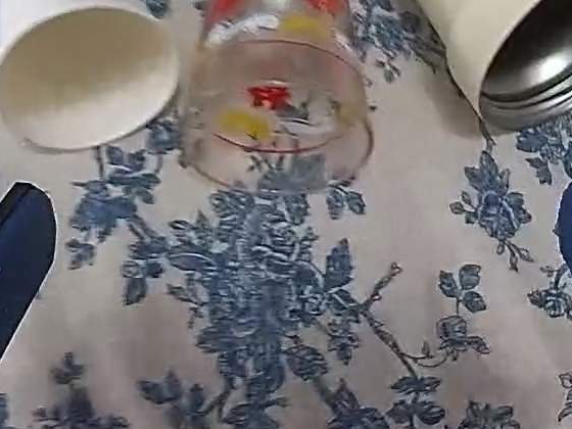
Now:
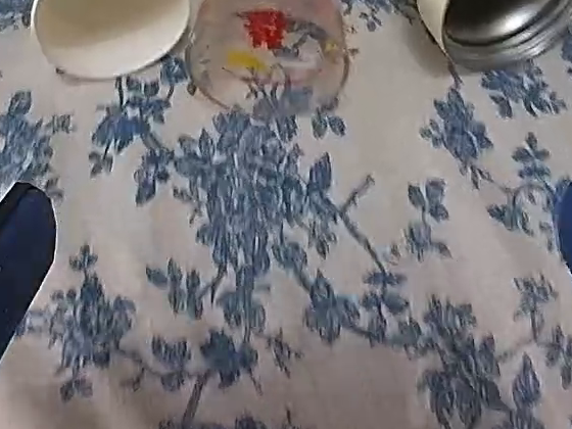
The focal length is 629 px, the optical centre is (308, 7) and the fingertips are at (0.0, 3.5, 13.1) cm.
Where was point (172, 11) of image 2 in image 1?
[158, 68]
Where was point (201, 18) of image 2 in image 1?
[195, 85]
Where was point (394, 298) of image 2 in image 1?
[428, 407]
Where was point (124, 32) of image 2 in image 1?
[102, 93]
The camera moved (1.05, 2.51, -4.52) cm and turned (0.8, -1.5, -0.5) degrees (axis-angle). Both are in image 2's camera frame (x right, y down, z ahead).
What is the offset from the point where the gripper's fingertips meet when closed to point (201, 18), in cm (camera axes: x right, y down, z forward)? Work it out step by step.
In image 1: (195, 85)
Lens distortion: small
Without the rotation = (195, 85) rotated by (-0.8, 1.5, 0.5) degrees = (211, 93)
Shift in y = 93 - 18 = 75 px
Pixels from centre = 93 - 7 = 86 px
Depth = (focal length × move down - pixels from centre × move ahead) / shift = (629 × 2.51 - 86 × (-4.52)) / 75 = (1578.79 - (-388.72)) / 75 = 1967.51 / 75 = 26.2 cm
Right of the camera = (x - centre x) × depth / focal length = (201 - 308) × 26.2 / 629 = -4.5 cm
Down from the camera = (y - centre y) × depth / focal length = (18 - 7) × 26.2 / 629 = 0.5 cm
From the fingertips = (right, down, depth) - fingertips = (-4.5, 0.5, 26.2) - (0.0, 3.5, 13.1) = (-4.5, -3.0, 13.1) cm
If I closed now, would that point be between the fingertips? no
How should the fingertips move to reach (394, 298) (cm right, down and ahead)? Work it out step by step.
In image 1: (428, 407)
Lens distortion: too large to triangulate
Estimated depth ≈ 21.6 cm
Right of the camera ≈ 3.2 cm
Down from the camera ≈ 10.9 cm
From the fingertips = (right, down, depth) - fingertips = (3.2, 10.9, 21.6) - (0.0, 3.5, 13.1) = (3.2, 7.4, 8.5) cm
If I closed now, would that point be between the fingertips? no
